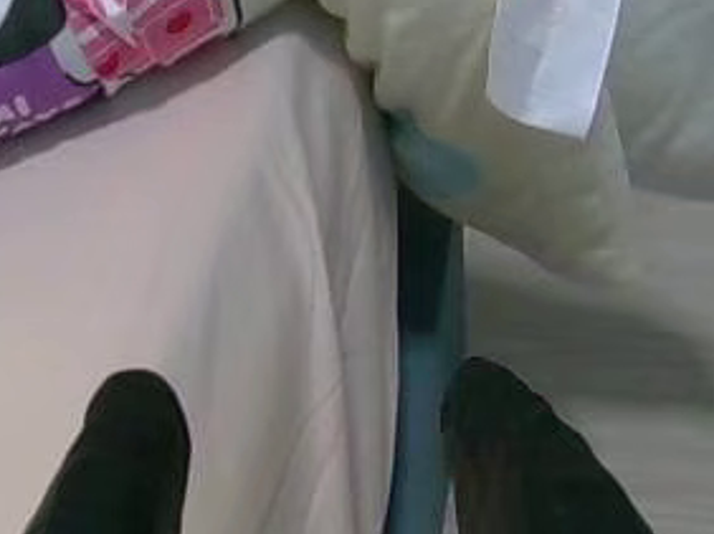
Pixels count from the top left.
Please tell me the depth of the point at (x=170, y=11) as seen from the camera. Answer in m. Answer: 0.294m.
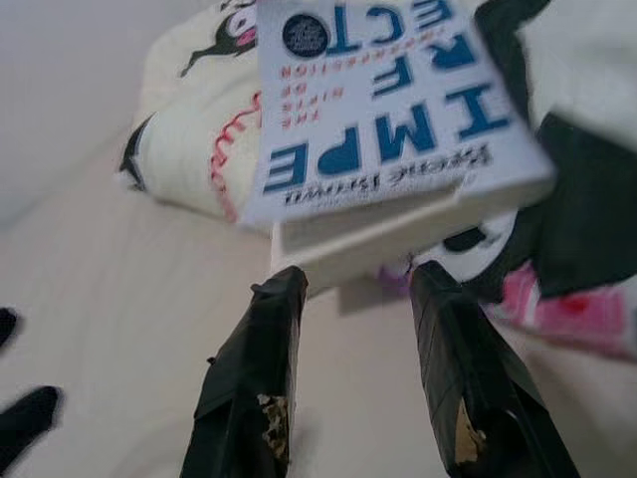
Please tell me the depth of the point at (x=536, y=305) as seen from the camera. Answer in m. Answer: 0.161m.
